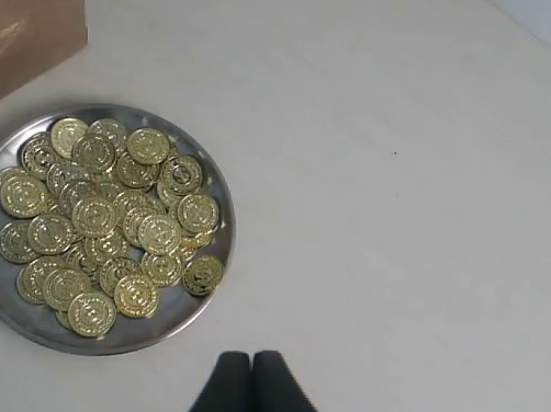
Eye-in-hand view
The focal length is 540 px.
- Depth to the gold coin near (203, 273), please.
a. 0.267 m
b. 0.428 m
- b.
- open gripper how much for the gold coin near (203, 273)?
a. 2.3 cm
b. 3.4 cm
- b.
